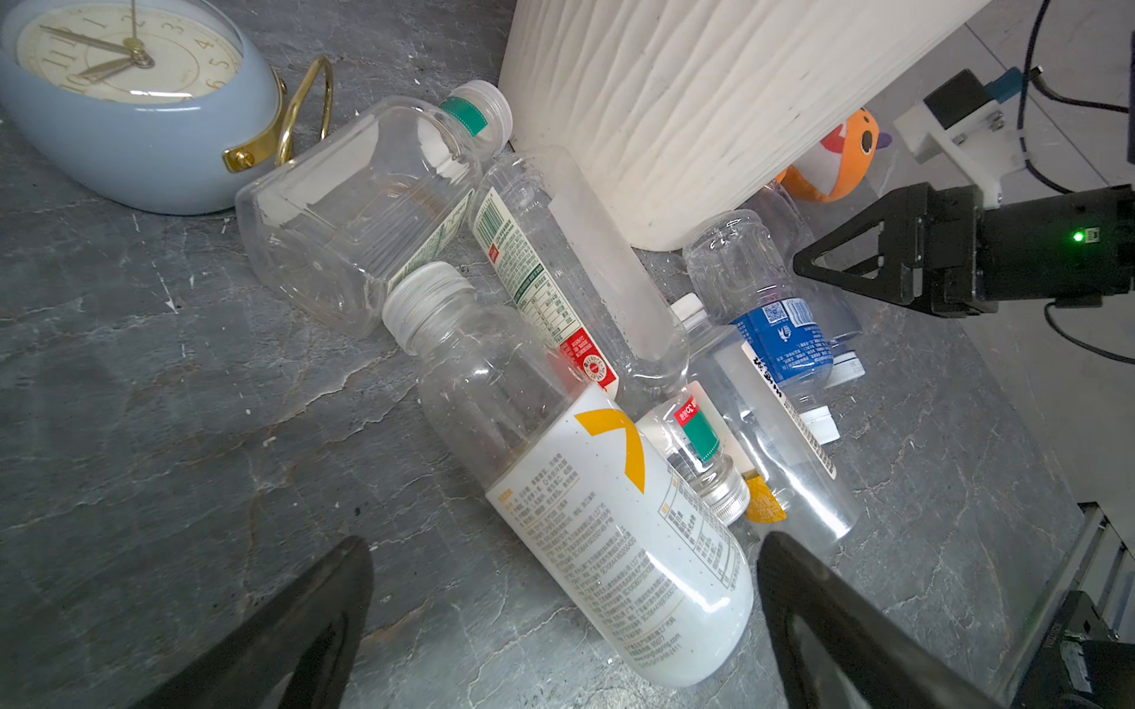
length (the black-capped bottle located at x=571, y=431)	Not visible.
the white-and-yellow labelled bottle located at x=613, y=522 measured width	0.061 m.
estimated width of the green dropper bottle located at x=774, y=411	Green dropper bottle not found.
